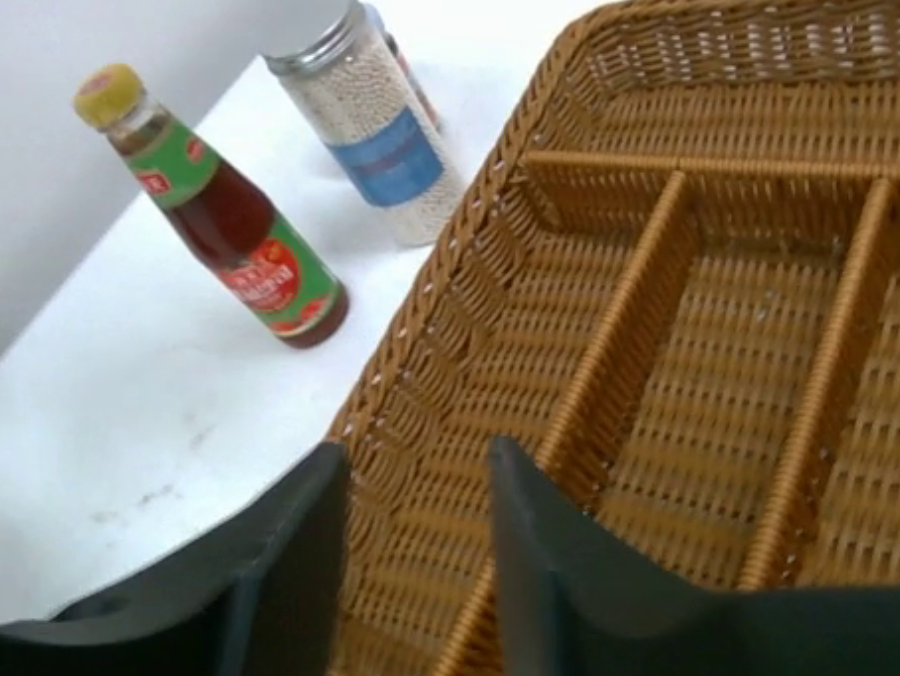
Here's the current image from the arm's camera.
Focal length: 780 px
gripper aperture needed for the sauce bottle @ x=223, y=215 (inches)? 1.8
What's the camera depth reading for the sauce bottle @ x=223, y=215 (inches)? 16.1
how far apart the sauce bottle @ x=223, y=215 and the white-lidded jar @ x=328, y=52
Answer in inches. 3.9
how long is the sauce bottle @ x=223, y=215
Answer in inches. 7.5
